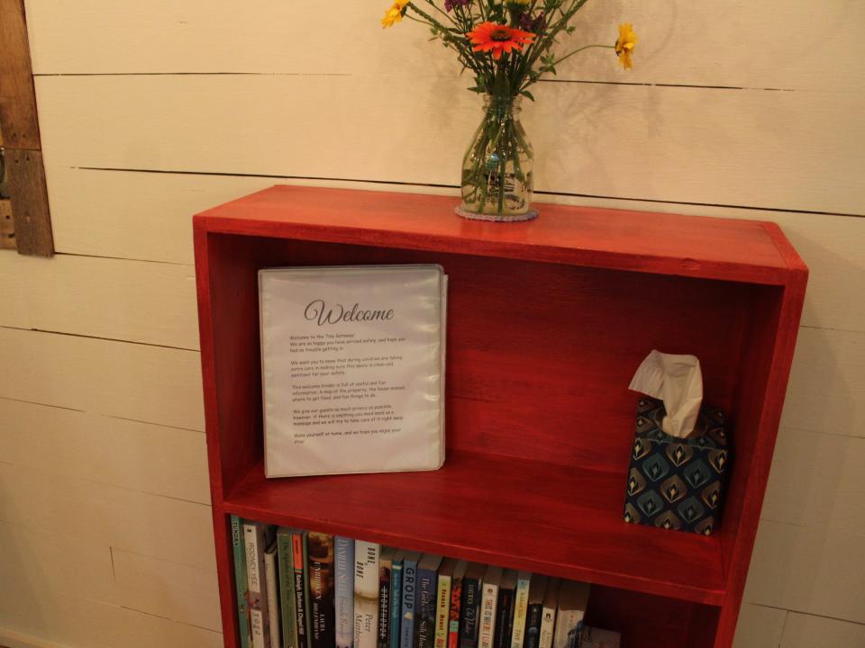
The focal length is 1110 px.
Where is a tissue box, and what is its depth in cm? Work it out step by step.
Pixel: (677, 471)
Edges: (671, 528), (700, 408)
Span in the image = √((700 − 671)² + (528 − 408)²) = 123 px
Physical span ≈ 15.7 cm
Distance = focal length × physical span ÷ span in the image = 1110 × 15.7 ÷ 123 = 141.7 cm
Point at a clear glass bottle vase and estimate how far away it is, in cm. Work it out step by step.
Pixel: (498, 166)
Edges: (495, 220), (503, 97)
Span in the image = √((503 − 495)² + (220 − 97)²) = 123 px
Physical span ≈ 15.1 cm
Distance = focal length × physical span ÷ span in the image = 1110 × 15.1 ÷ 123 = 136.3 cm
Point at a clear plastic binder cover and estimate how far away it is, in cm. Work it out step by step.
Pixel: (352, 368)
Edges: (347, 471), (358, 267)
Span in the image = √((358 − 347)² + (471 − 267)²) = 204 px
Physical span ≈ 27.5 cm
Distance = focal length × physical span ÷ span in the image = 1110 × 27.5 ÷ 204 = 149.6 cm
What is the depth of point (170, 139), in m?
1.609
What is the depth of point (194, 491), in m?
1.824
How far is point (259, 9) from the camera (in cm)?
151.0
